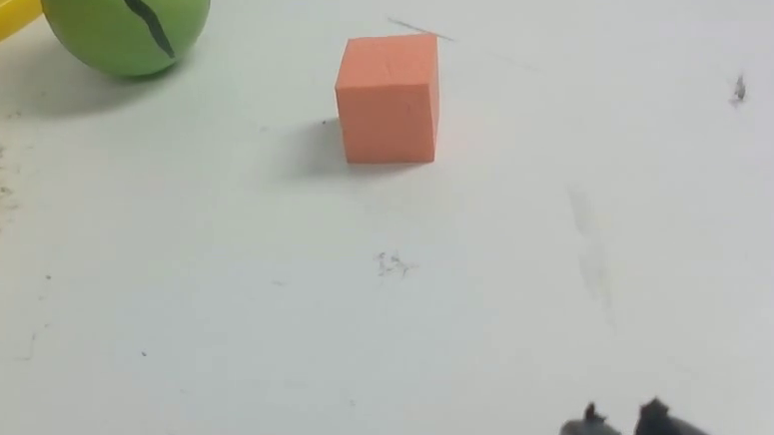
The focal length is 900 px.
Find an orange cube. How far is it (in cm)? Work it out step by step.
Location: (387, 79)
Endpoints: (387, 37), (387, 163)
Size in the image = 163 - 37 = 126 px
Actual size ≈ 4.6 cm
Depth = focal length · actual size / size in the image = 900 · 4.6 / 126 = 32.9 cm
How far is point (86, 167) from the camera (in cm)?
38.4
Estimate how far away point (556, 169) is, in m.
0.325
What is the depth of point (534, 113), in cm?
34.9
